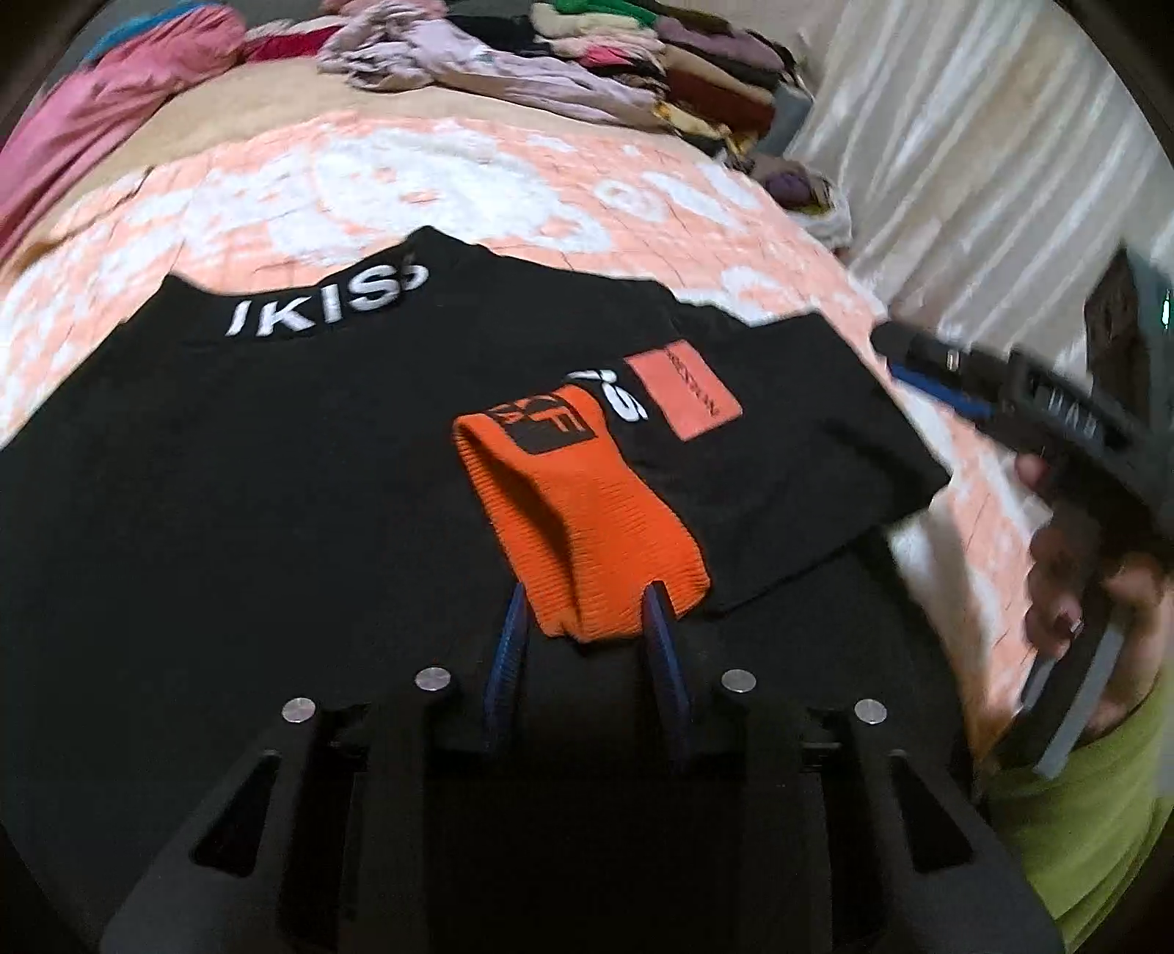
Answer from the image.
Planning a pinch grasp on the orange ribbed cuff: how wide is it in millimeters? Roughly is fine. 48
